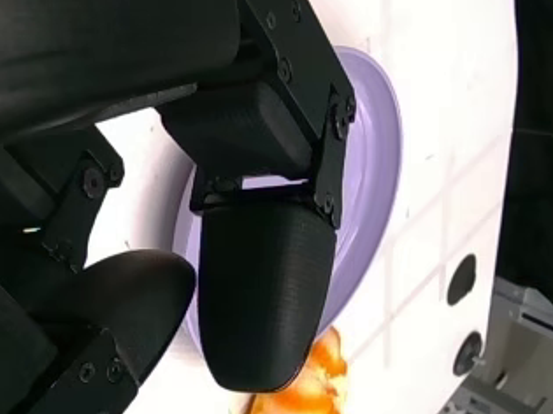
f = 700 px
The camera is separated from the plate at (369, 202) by 0.49 metres.
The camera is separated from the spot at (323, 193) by 0.14 metres.
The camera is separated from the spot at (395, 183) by 0.48 metres.
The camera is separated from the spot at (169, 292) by 0.12 metres.
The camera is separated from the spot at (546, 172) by 0.99 metres.
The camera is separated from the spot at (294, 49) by 0.13 metres.
